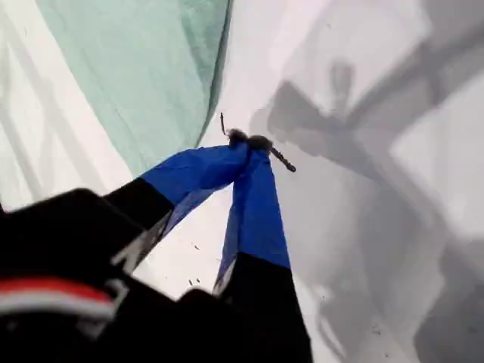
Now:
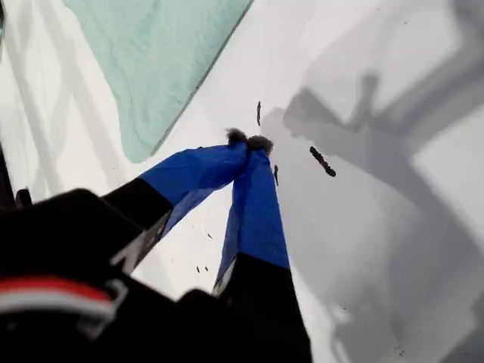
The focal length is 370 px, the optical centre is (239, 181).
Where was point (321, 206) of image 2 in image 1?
[289, 202]
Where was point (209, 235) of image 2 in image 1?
[196, 247]
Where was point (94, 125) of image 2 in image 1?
[79, 157]
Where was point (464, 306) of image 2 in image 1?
[425, 276]
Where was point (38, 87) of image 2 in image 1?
[24, 128]
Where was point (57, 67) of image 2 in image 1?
[40, 107]
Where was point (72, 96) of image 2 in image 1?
[56, 132]
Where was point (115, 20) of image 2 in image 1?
[87, 57]
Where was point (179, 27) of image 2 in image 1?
[144, 55]
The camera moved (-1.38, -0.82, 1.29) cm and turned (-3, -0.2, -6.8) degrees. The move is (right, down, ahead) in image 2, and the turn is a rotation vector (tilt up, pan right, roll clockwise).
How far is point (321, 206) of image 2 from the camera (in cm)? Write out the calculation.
Same point in image 1: (289, 202)
Lens distortion: small
Corrected for the turn = (289, 202) rotated by (3, 0.2, 6.8) degrees = (289, 188)
Parallax in x = 289 - 321 = -32 px
Pixels from centre = 289 - 239 = 50 px
Depth = (focal length * move right - pixels from centre * move ahead) / parallax = (370 * (-1.38) - 50 * 1.29) / (-32) = (-510.6 - 64.5) / (-32) = -575.1 / (-32) = 18.0 cm
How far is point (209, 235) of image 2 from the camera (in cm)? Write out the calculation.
Same point in image 1: (196, 247)
Lens distortion: small
Corrected for the turn = (196, 247) rotated by (3, 0.2, 6.8) degrees = (191, 222)
Parallax in x = 191 - 209 = -18 px
Pixels from centre = 191 - 239 = -48 px
Depth = (focal length * move right - pixels from centre * move ahead) / parallax = (370 * (-1.38) - (-48) * 1.29) / (-18) = (-510.6 - (-61.92)) / (-18) = -448.68 / (-18) = 24.9 cm
